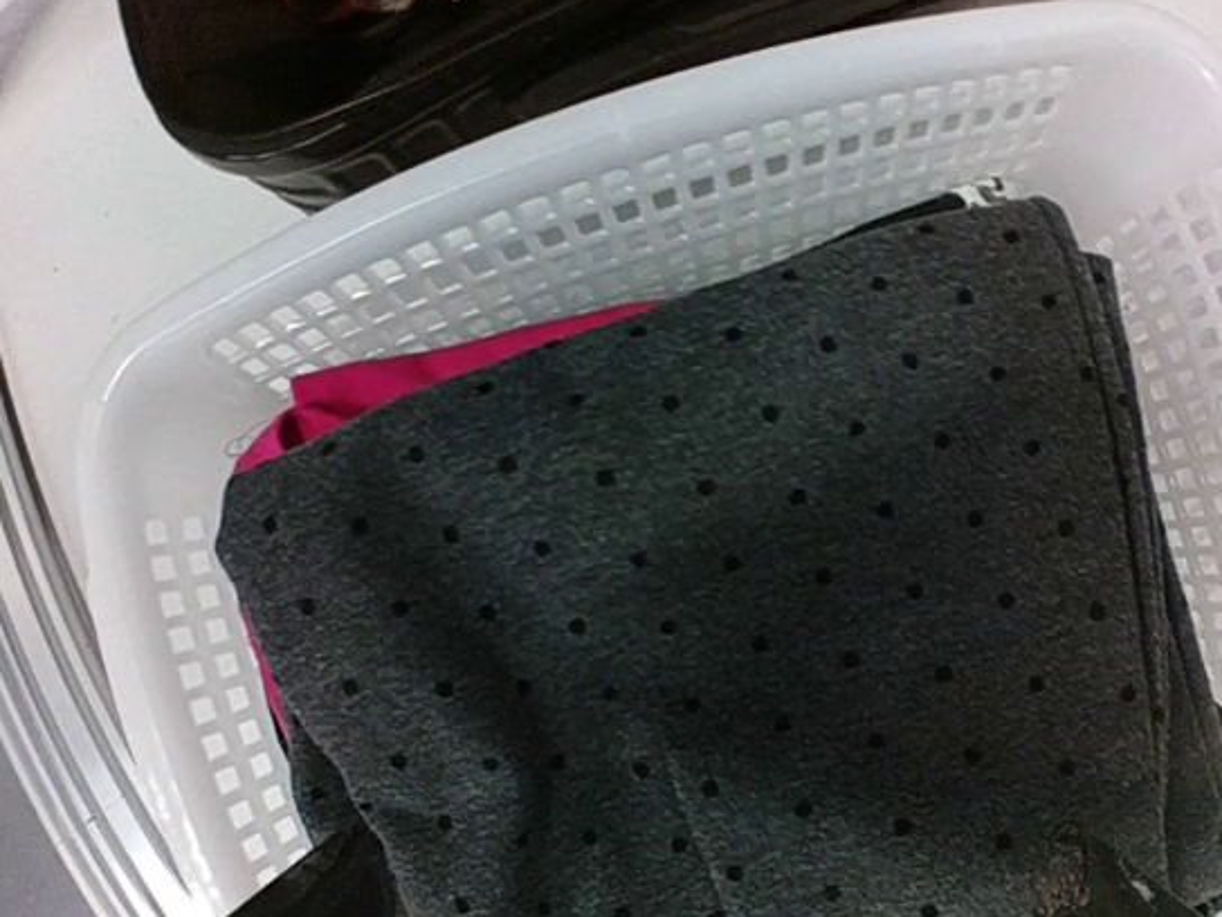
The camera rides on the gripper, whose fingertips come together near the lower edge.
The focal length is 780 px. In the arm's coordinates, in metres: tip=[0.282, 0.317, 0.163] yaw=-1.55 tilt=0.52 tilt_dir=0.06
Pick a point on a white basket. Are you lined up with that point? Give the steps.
White basket: at (675, 165)
Spot straight below the gripper: (713, 739)
Gap right in the image ≈ -0.007 m
Gap up in the image ≈ 0.137 m
Image right, in the arm's axes = (cos(yaw), sin(yaw)) = (cos(-1.55), sin(-1.55)) = (0.021, -1.000)
Image up, in the arm's axes = (-sin(yaw), cos(yaw)) = (1.000, 0.021)
Move = gap right * image right + gap up * image up = -0.007 * (0.021, -1.000) + 0.137 * (1.000, 0.021) = (0.137, 0.010) m
New position = tip + move = (0.282, 0.317) + (0.137, 0.010) = (0.419, 0.327) m
Distance to move = sqrt(0.137^2 + 0.010^2) = 0.137 m
Lined up (within 0.02 m)? 0.137 >= 0.02, so no
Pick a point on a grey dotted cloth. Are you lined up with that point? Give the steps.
Grey dotted cloth: at (742, 628)
Spot straight below the gripper: (713, 739)
Gap right in the image ≈ 0.008 m
Gap up in the image ≈ 0.026 m
Image right, in the arm's axes = (cos(yaw), sin(yaw)) = (cos(-1.55), sin(-1.55)) = (0.021, -1.000)
Image up, in the arm's axes = (-sin(yaw), cos(yaw)) = (1.000, 0.021)
Move = gap right * image right + gap up * image up = 0.008 * (0.021, -1.000) + 0.026 * (1.000, 0.021) = (0.026, -0.007) m
New position = tip + move = (0.282, 0.317) + (0.026, -0.007) = (0.308, 0.310) m
Distance to move = sqrt(0.026^2 + (-0.007)^2) = 0.027 m
Lined up (within 0.02 m)? 0.027 >= 0.02, so no
